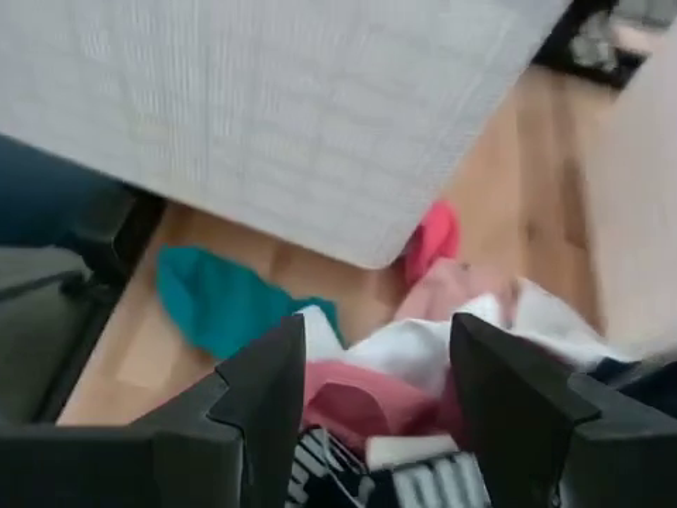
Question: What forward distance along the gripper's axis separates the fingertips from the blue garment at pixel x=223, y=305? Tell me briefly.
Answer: I'd say 196 mm.

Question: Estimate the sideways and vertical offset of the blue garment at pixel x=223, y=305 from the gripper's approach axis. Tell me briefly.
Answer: Move 88 mm left and 91 mm down.

